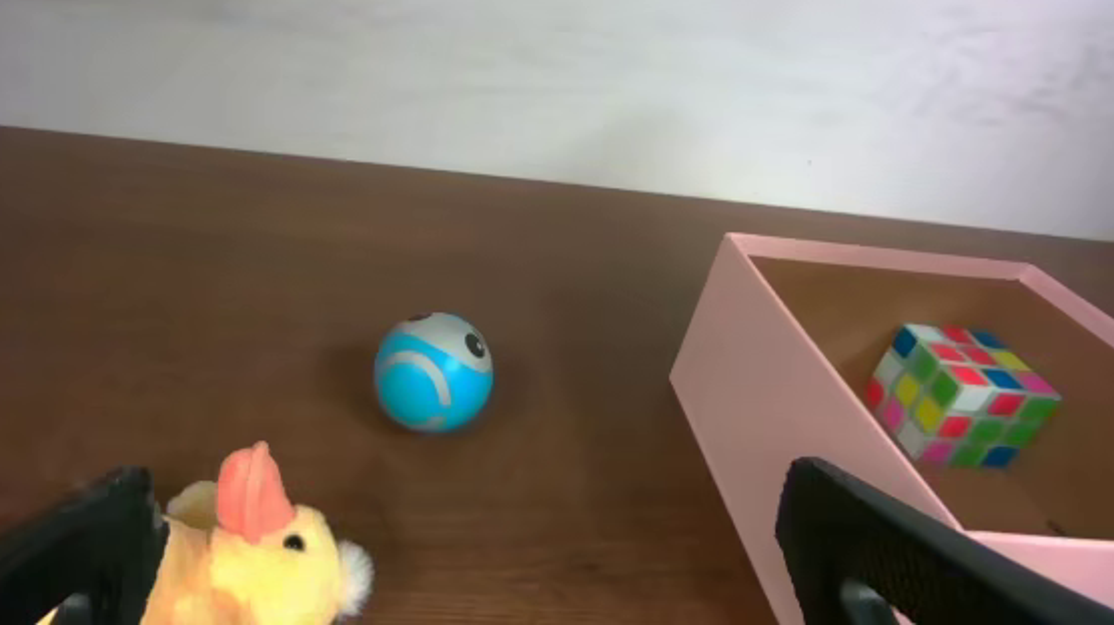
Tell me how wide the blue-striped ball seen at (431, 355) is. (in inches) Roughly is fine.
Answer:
Something like 2 in.
